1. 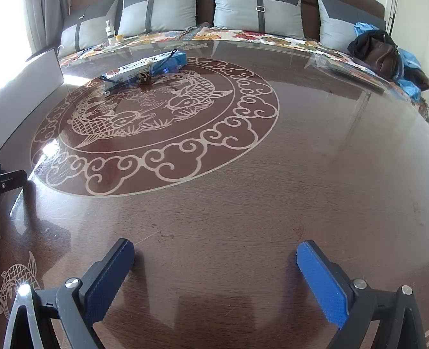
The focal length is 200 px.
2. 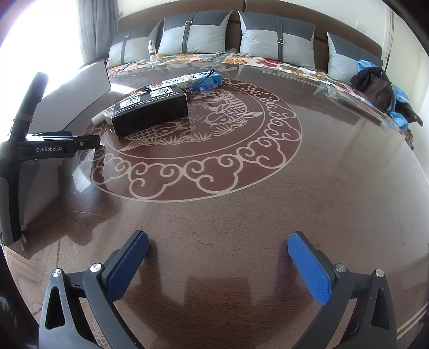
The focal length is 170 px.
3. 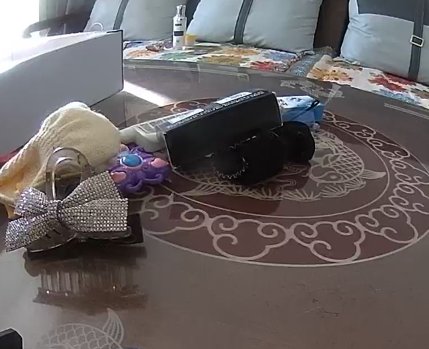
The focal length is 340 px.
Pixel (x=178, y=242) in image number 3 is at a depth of 9 in.
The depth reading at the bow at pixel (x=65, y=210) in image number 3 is 7 in.
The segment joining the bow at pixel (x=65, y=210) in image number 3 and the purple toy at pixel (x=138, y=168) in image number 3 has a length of 4 in.
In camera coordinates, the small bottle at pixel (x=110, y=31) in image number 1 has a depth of 31 in.
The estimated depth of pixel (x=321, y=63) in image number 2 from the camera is 32 in.
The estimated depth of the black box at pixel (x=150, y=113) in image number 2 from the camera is 7 in.
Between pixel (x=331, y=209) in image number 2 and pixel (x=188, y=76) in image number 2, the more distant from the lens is pixel (x=188, y=76) in image number 2.
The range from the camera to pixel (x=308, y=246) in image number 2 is 3 in.
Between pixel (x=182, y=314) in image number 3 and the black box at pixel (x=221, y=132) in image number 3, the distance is 6 in.
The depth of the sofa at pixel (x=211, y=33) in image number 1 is 33 in.
